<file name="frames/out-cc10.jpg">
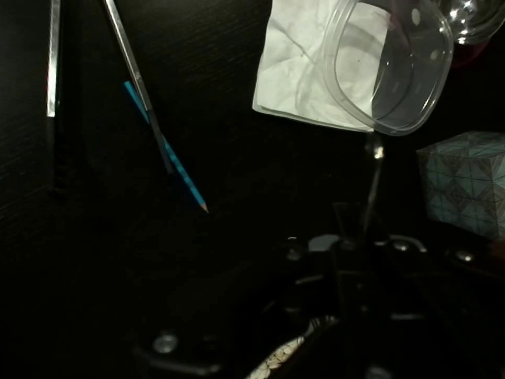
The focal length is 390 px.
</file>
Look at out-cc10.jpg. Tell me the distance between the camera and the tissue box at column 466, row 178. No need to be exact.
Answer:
The depth is 474 mm.
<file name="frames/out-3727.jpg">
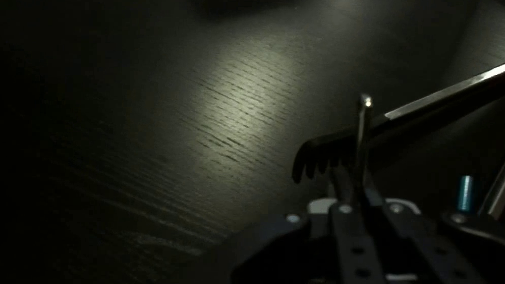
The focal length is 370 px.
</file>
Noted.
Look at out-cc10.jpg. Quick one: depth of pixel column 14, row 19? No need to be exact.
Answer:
Maybe 392 mm.
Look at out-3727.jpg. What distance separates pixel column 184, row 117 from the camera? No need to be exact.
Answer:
About 290 mm.
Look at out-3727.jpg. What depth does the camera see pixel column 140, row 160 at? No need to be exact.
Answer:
Pixel column 140, row 160 sits about 272 mm away.
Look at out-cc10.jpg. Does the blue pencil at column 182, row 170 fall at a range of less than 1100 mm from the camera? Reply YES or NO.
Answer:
YES
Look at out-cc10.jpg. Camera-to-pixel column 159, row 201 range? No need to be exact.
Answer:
The depth is 464 mm.
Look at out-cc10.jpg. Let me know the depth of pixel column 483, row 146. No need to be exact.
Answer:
Its depth is about 479 mm.
